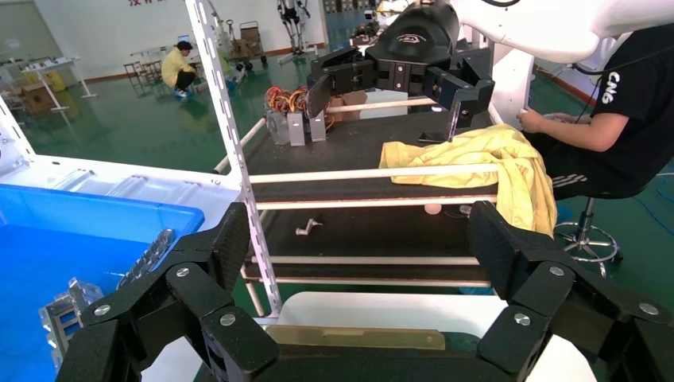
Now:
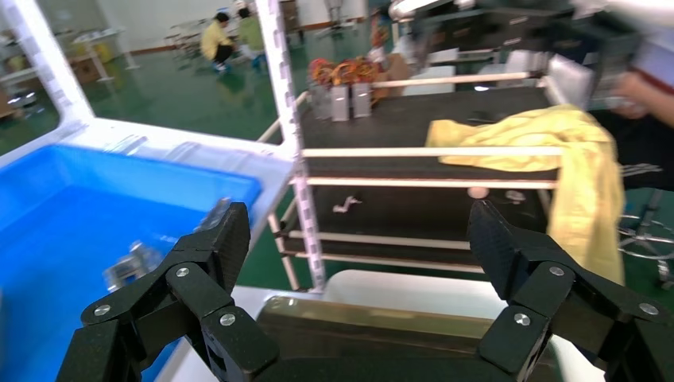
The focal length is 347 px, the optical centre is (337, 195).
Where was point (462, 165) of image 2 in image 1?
[411, 184]
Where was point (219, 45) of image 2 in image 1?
[181, 72]
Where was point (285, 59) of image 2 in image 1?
[224, 95]
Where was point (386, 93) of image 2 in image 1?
[342, 117]
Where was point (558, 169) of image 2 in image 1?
[496, 184]
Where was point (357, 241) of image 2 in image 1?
[318, 262]
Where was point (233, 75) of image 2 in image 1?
[195, 101]
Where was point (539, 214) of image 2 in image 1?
hidden
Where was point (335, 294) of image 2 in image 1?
[290, 317]
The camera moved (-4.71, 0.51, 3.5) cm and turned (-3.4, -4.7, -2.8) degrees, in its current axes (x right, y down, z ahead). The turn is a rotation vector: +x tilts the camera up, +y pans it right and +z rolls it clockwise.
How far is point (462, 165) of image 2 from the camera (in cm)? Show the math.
Same point in image 1: (411, 184)
Lens distortion: small
Corrected for the turn = (411, 184) rotated by (3.4, 4.7, 2.8) degrees = (443, 167)
Parallax in x = 443 - 462 = -19 px
Pixels from centre = 443 - 337 = 106 px
Depth = (focal length * move right - pixels from centre * move ahead) / parallax = (347 * (-4.71) - 106 * 3.5) / (-19) = (-1634.37 - 371) / (-19) = -2005.37 / (-19) = 105.5 cm
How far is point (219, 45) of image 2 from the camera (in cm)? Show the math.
Same point in image 1: (181, 72)
Lens distortion: small
Corrected for the turn = (181, 72) rotated by (3.4, 4.7, 2.8) degrees = (217, 46)
Parallax in x = 217 - 219 = -2 px, too small to triangulate
Depth by eye ~ 546.4 cm
